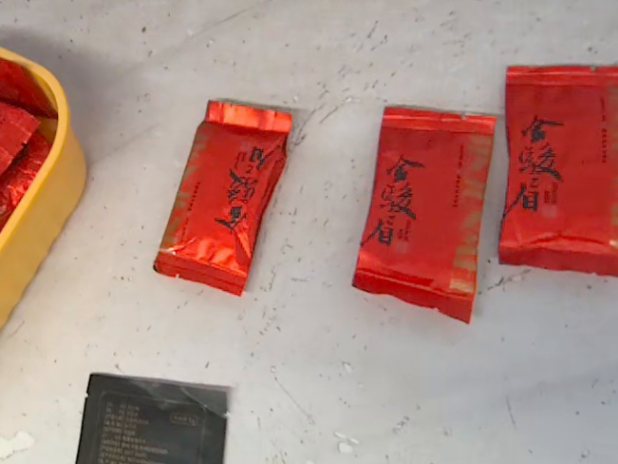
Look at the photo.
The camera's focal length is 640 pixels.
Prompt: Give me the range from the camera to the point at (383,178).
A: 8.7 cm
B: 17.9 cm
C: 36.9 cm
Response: C

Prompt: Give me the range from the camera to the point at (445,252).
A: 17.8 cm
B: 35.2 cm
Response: B

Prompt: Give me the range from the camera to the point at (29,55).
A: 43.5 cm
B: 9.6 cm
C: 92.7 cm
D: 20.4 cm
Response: A

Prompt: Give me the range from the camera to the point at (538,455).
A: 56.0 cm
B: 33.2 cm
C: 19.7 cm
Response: B

